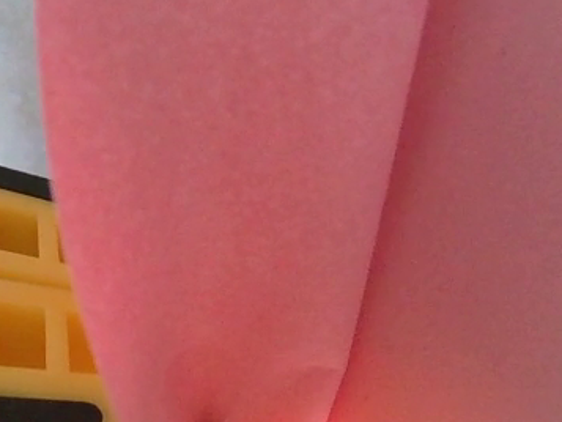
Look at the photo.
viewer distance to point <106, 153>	5.9 cm
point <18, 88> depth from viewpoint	13.0 cm
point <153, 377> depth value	6.9 cm
